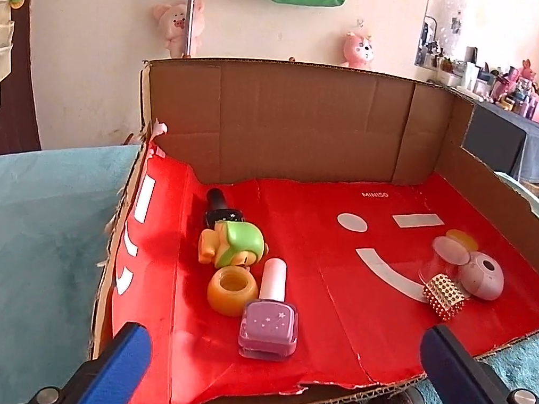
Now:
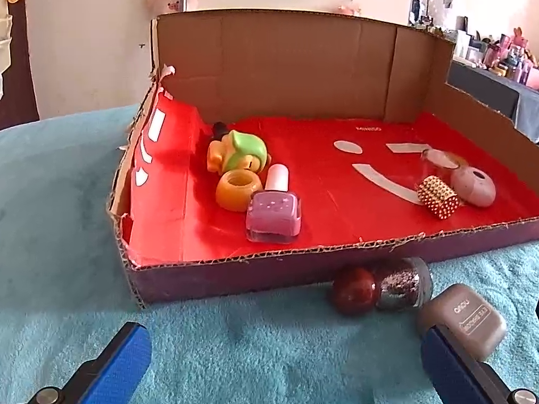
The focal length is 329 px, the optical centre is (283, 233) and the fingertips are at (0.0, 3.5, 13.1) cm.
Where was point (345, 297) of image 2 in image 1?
out of view
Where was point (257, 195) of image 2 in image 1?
[251, 306]
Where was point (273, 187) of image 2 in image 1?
[269, 294]
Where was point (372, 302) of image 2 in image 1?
out of view
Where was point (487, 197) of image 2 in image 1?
[494, 291]
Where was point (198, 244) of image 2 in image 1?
[187, 366]
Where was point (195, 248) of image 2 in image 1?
[183, 371]
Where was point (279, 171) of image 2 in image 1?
[276, 269]
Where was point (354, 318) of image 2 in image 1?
out of view
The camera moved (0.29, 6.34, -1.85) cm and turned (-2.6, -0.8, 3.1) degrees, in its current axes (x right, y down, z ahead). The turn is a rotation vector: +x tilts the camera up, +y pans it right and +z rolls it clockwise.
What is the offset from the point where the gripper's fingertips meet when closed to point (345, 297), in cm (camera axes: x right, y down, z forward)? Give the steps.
In image 1: out of view, so can't triangulate
Depth by eye ≈ 17.2 cm
Right of the camera = (x - centre x) · depth / focal length = (345 - 283) · 17.2 / 329 = 3.2 cm
Down from the camera = (y - centre y) · depth / focal length = (297 - 233) · 17.2 / 329 = 3.3 cm
From the fingertips = (right, down, depth) - fingertips = (3.2, 3.3, 17.2) - (0.0, 3.5, 13.1) = (3.2, -0.2, 4.1) cm
Between the fingers? no
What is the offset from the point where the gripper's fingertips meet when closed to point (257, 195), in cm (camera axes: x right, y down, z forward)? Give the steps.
In image 1: (251, 306)
Lens distortion: small
Without the rotation = (251, 306) rotated by (2.6, 0.8, -3.1) degrees = (259, 292)
Disparity in y = 292 - 195 = 97 px
Pixels from centre = 292 - 233 = 59 px
Depth = (focal length · move down - pixels from centre · move ahead) / disparity = (329 · 6.34 - 59 · (-1.85)) / 97 = (2085.86 - (-109.15)) / 97 = 2195.01 / 97 = 22.6 cm
Right of the camera = (x - centre x) · depth / focal length = (257 - 283) · 22.6 / 329 = -1.8 cm
Down from the camera = (y - centre y) · depth / focal length = (195 - 233) · 22.6 / 329 = -2.6 cm
From the fingertips = (right, down, depth) - fingertips = (-1.8, -2.6, 22.6) - (0.0, 3.5, 13.1) = (-1.8, -6.1, 9.5) cm
Between the fingers? no
